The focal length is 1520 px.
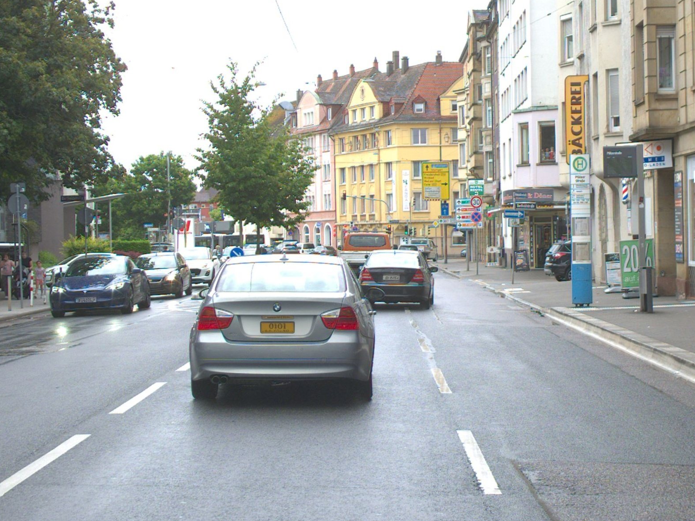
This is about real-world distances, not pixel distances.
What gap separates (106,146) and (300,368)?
1365 inches

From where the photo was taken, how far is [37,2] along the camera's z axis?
150 feet

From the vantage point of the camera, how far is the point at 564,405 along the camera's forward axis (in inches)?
574

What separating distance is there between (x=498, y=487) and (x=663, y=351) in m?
12.0

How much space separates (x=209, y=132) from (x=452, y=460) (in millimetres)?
36003

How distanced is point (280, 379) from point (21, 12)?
114ft

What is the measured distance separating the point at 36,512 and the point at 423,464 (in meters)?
3.09

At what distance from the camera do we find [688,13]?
118 feet

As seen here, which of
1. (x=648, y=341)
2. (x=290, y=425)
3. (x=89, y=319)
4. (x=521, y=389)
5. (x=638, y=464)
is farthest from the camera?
(x=89, y=319)

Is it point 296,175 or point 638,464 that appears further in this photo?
point 296,175

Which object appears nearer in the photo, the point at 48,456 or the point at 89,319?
the point at 48,456

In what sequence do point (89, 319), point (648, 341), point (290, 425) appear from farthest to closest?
point (89, 319)
point (648, 341)
point (290, 425)

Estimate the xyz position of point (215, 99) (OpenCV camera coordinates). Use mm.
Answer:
(-3999, -4850, 46108)

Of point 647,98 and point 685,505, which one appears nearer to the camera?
point 685,505

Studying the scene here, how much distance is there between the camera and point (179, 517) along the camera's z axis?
8603 millimetres

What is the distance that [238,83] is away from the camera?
151 ft

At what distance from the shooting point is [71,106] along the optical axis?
46.2 meters

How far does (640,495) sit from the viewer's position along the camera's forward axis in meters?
9.45

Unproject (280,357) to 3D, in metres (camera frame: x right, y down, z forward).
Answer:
(-0.59, 0.85, 13.38)

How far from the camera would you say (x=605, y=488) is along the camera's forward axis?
976 centimetres

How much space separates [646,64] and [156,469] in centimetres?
2983

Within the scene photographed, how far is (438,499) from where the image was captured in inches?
361

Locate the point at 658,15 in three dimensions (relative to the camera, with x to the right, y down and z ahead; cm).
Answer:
(750, -589, 3651)
